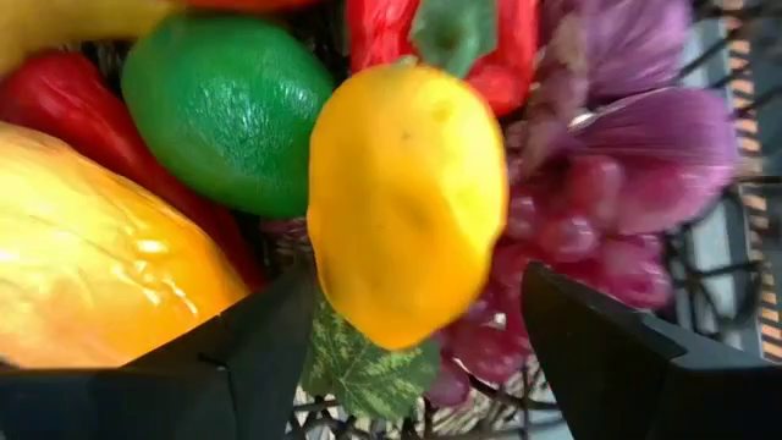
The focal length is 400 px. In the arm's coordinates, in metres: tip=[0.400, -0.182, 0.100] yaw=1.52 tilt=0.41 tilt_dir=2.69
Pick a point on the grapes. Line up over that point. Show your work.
Grapes: at (574, 220)
Where the gripper would land: (426, 285)
Gap right in the picture ≈ 0.048 m
Gap up in the picture ≈ 0.017 m
Picture right, in the arm's axes = (cos(yaw), sin(yaw)) = (cos(1.52), sin(1.52)) = (0.051, 0.999)
Picture up, in the arm's axes = (-sin(yaw), cos(yaw)) = (-0.999, 0.051)
Move = gap right × picture right + gap up × picture up = 0.048 × (0.051, 0.999) + 0.017 × (-0.999, 0.051) = (-0.015, 0.049) m
Goal = tip + move = (0.400, -0.182) + (-0.015, 0.049) = (0.385, -0.133) m
Distance to move = √((-0.015)² + 0.049²) = 0.051 m
Lined up already (within 0.02 m)? 0.051 ≥ 0.02, so no
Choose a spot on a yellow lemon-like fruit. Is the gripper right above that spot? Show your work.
Yellow lemon-like fruit: at (403, 201)
Where the gripper would land: (426, 285)
Gap right in the picture ≈ -0.008 m
Gap up in the picture ≈ 0.023 m
Picture right, in the arm's axes = (cos(yaw), sin(yaw)) = (cos(1.52), sin(1.52)) = (0.051, 0.999)
Picture up, in the arm's axes = (-sin(yaw), cos(yaw)) = (-0.999, 0.051)
Move = gap right × picture right + gap up × picture up = -0.008 × (0.051, 0.999) + 0.023 × (-0.999, 0.051) = (-0.023, -0.007) m
Goal = tip + move = (0.400, -0.182) + (-0.023, -0.007) = (0.377, -0.189) m
Distance to move = √((-0.023)² + (-0.007)²) = 0.024 m
Lined up (within 0.02 m)? 0.024 ≥ 0.02, so no
